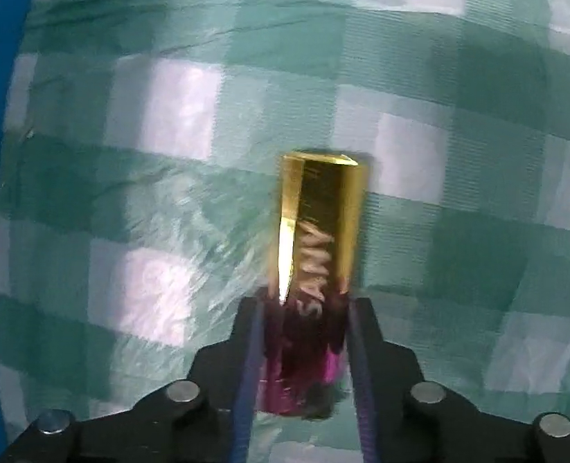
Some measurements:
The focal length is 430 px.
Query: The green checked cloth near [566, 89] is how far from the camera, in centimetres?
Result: Roughly 11.4 cm.
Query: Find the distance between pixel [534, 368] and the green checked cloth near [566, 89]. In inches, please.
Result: Roughly 3.8 in.
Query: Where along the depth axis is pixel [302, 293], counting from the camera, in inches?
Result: Roughly 4.5 in.
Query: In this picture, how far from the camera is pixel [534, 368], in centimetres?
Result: Roughly 12.7 cm.
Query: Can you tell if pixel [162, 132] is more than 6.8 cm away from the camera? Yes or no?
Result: Yes.
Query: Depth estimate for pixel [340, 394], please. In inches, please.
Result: Roughly 5.1 in.
